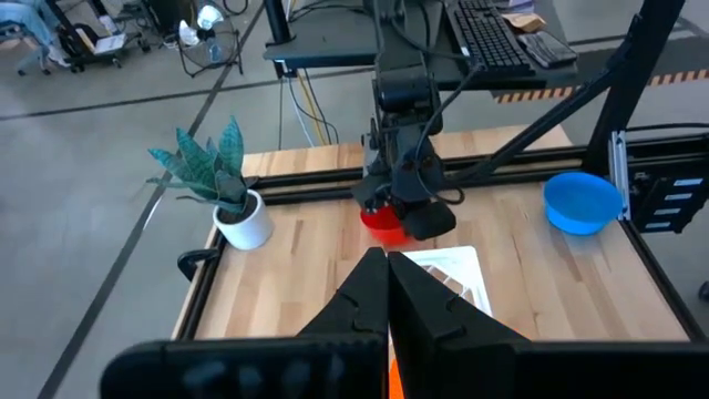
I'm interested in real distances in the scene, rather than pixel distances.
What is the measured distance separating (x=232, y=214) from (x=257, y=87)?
2540mm

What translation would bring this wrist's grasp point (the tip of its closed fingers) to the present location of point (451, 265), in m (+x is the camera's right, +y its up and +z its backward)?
(0.106, -0.058, -0.332)

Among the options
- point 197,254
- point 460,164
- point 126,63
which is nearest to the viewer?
point 197,254

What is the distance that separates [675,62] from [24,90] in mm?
5453

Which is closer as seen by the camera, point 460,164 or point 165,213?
point 460,164

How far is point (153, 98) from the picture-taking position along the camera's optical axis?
3.079 metres

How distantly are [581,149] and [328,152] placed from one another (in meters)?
0.535

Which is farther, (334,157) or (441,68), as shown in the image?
(441,68)

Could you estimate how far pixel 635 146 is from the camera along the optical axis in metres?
0.660

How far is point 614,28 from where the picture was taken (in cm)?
276.9

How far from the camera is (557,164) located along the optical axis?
708mm

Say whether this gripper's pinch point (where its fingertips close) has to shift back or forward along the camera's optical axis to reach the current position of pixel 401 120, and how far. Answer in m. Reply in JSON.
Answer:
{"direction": "forward", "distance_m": 0.335}

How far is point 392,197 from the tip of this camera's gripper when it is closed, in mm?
409

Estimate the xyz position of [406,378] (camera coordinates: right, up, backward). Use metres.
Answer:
(0.011, -0.040, -0.082)

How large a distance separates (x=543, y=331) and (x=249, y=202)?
1.750 ft

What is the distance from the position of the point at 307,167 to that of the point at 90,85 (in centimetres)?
375.9

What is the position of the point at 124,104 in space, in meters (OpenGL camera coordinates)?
(-2.017, 0.851, -3.078)

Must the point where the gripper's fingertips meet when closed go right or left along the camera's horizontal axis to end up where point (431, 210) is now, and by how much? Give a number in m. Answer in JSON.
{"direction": "right", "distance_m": 0.092}

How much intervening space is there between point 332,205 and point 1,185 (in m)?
3.007

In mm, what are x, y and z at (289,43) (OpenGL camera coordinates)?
(-171, 401, -900)

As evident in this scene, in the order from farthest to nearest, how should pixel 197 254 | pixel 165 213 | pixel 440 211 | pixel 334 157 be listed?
pixel 165 213, pixel 334 157, pixel 197 254, pixel 440 211

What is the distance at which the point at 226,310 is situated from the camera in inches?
24.05

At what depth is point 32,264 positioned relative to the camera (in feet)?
6.372

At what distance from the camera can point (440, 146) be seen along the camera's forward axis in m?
0.808

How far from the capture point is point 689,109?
6.447ft

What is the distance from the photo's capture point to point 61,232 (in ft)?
6.856

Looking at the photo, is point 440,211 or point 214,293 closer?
point 440,211
